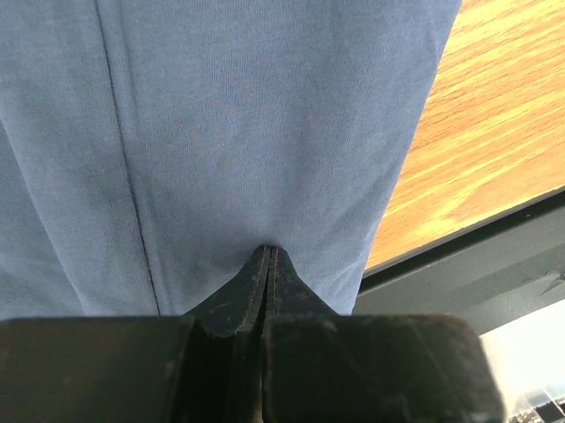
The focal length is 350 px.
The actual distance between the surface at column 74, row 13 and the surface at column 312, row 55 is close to 60 millimeters.
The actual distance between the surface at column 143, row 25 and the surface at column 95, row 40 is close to 13 millimeters.
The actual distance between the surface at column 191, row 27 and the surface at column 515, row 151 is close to 142 millimeters.
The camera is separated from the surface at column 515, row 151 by 151 millimeters.
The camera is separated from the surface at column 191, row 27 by 87 millimeters.
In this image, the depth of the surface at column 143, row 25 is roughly 84 millimeters.
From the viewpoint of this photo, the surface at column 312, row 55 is 98 millimeters away.
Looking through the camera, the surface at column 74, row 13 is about 81 millimeters away.
